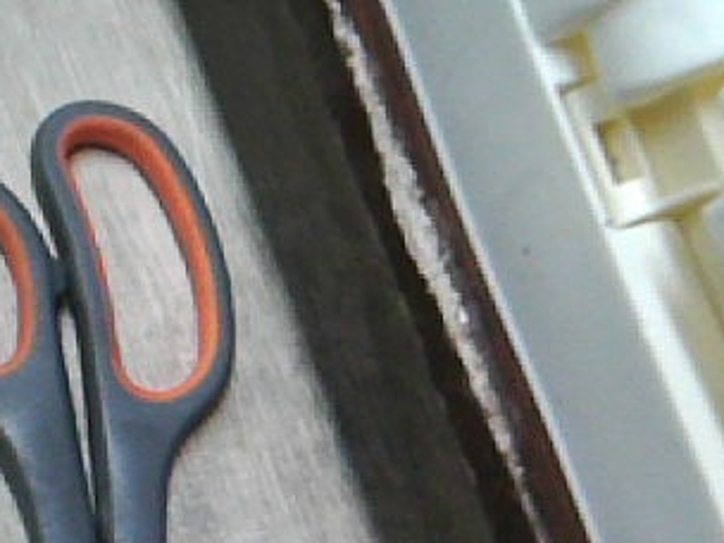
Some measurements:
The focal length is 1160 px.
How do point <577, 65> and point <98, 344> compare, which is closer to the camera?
point <577, 65>
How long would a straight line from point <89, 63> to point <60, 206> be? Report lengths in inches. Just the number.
1.7
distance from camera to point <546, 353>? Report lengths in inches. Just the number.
7.0
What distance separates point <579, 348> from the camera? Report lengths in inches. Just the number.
6.8
